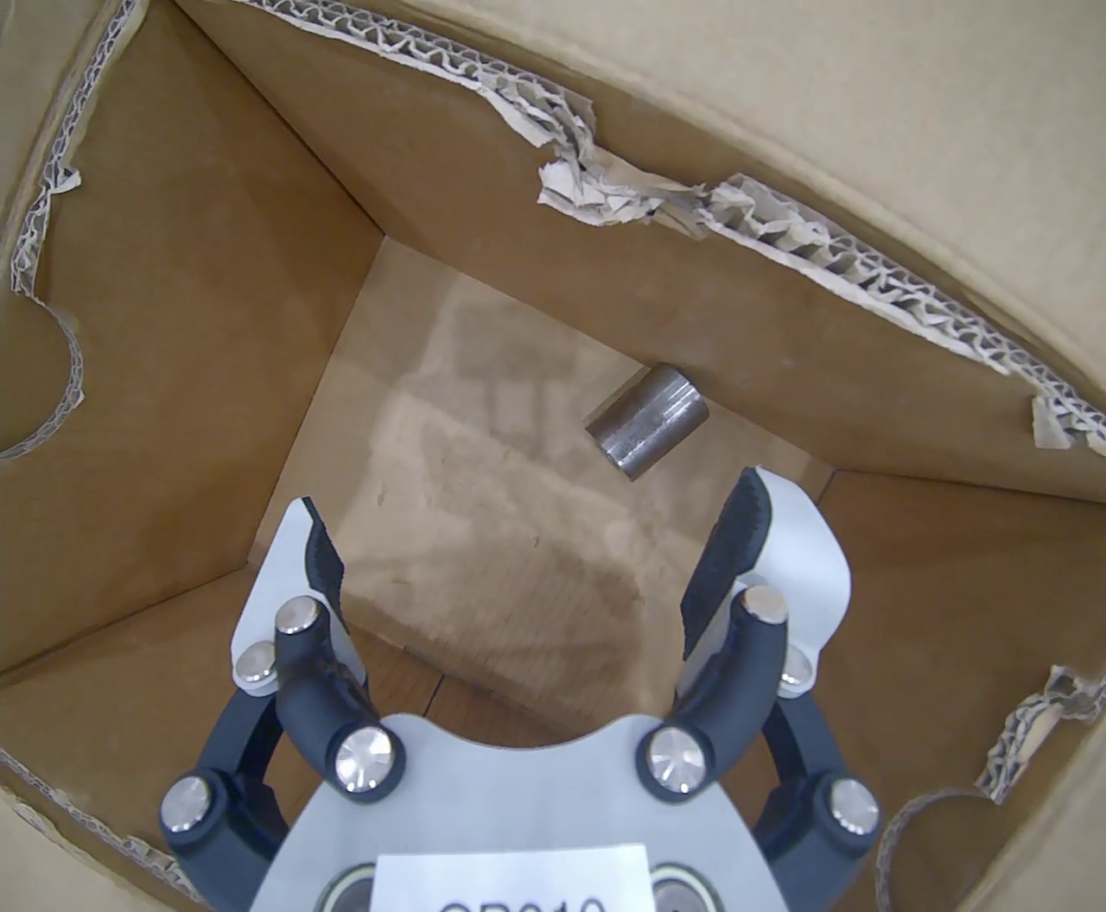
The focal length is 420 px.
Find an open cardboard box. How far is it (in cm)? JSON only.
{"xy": [199, 371], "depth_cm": 16.2}
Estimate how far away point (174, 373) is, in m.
0.15
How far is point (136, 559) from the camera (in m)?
0.17
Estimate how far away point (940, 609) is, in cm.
14.4
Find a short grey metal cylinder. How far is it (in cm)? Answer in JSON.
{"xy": [646, 421], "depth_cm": 20.4}
